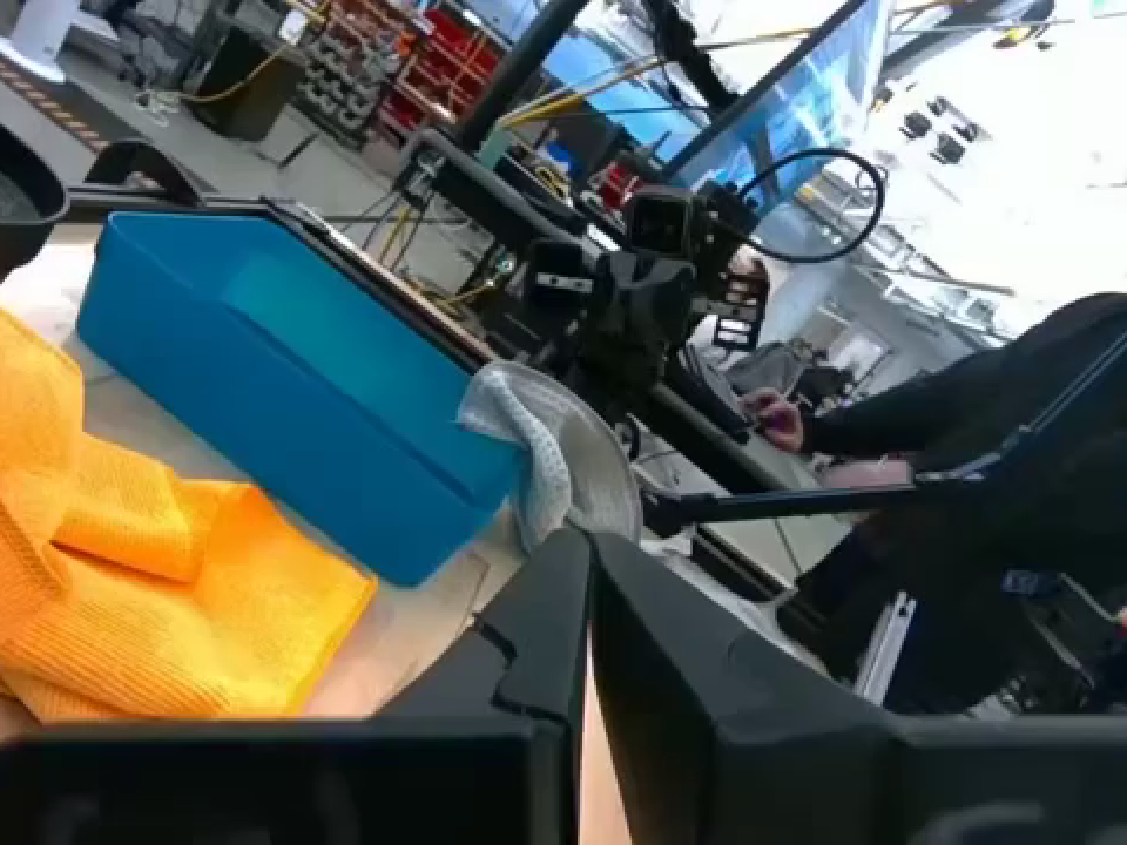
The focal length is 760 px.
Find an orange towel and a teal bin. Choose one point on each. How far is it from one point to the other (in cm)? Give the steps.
Orange towel: pixel (165, 609), depth ≈ 31.1 cm
Teal bin: pixel (226, 318), depth ≈ 42.0 cm
Difference across the image ≈ 13.7 cm
Depth difference = 42.0 - 31.1 = 10.9 cm
Distance = √(difference across the image² + depth difference²) = √(13.7² + 10.9²) = 17.5 cm
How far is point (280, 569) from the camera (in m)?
0.38
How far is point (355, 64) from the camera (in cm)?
335.0
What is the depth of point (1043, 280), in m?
3.40
